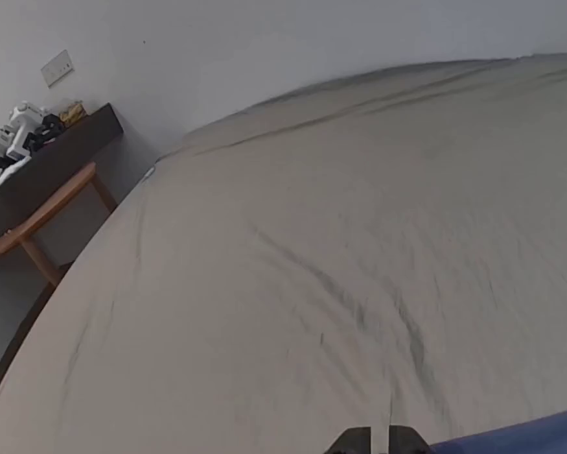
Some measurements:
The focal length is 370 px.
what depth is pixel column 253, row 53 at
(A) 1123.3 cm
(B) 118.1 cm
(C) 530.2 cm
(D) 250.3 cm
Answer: (B)
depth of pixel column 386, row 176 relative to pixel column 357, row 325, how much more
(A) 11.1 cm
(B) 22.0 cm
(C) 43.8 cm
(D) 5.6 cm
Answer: (B)
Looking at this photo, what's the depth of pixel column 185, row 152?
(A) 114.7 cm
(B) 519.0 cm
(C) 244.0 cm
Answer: (A)
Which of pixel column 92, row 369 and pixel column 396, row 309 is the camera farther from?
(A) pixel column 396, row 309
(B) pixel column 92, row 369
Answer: (B)
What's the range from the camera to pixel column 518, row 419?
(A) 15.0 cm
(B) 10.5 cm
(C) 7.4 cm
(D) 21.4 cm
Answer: (D)
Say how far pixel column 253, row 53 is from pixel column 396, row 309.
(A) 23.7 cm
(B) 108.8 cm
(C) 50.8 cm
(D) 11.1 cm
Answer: (B)
